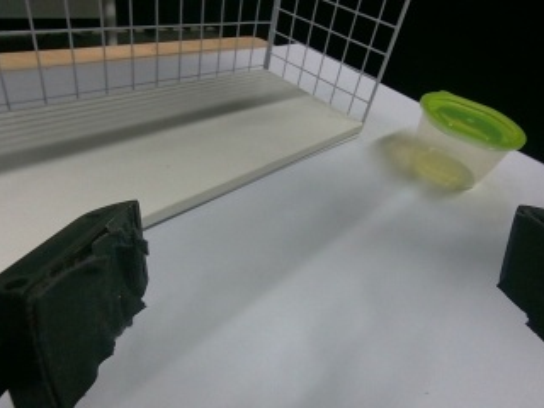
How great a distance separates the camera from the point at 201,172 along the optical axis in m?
0.276

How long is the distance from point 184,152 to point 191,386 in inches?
6.91

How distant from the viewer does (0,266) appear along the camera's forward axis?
0.185 metres

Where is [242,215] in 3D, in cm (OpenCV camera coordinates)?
(-2.1, 0.8, 26.8)

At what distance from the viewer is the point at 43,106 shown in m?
0.299

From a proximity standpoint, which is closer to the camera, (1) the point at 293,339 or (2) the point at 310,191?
(1) the point at 293,339

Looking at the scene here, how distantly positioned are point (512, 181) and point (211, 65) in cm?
38.1

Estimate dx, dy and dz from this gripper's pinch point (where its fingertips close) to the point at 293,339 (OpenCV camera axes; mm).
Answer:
(-3, 66, 87)

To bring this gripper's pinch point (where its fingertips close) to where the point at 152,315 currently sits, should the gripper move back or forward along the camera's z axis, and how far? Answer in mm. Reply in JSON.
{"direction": "forward", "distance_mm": 81}

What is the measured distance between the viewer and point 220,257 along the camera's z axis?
9.19 inches

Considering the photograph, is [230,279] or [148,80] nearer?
[230,279]

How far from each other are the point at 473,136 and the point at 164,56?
0.364 meters

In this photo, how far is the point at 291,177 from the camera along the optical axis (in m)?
0.317

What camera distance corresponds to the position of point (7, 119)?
277 mm

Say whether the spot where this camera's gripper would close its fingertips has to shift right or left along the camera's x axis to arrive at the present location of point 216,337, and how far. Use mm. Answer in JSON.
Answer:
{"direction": "left", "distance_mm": 43}

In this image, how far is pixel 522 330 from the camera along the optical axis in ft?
0.770

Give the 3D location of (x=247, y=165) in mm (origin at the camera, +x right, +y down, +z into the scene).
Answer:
(-19, -30, 294)

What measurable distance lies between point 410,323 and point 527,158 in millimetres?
361

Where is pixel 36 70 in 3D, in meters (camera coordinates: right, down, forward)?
(-0.227, -0.129, 0.365)

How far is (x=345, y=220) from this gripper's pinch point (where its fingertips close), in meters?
0.179

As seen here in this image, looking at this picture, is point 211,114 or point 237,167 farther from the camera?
point 211,114

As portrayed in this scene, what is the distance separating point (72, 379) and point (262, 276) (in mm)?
170

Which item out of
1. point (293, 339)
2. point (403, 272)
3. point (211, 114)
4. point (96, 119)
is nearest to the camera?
point (293, 339)

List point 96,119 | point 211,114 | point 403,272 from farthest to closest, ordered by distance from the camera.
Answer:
point 211,114
point 96,119
point 403,272

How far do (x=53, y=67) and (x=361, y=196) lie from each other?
329 mm

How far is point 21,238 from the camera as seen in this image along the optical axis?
0.658 ft

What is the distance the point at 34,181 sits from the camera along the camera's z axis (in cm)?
23.4
